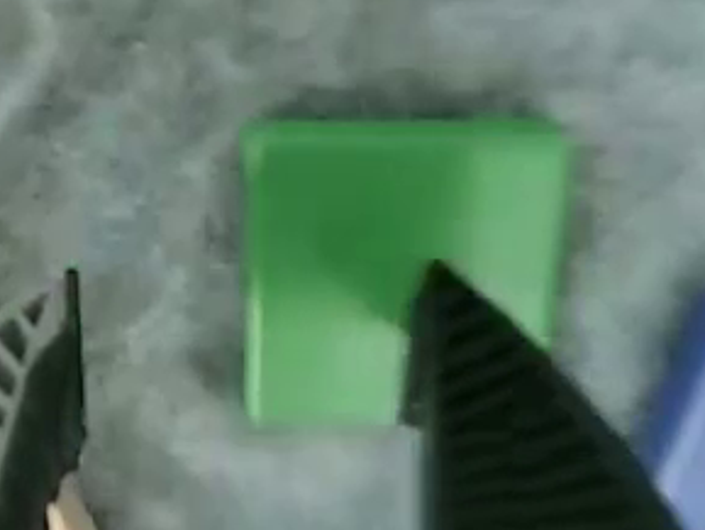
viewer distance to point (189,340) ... 13.4 cm
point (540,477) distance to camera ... 9.6 cm
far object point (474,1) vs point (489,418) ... point (474,1)
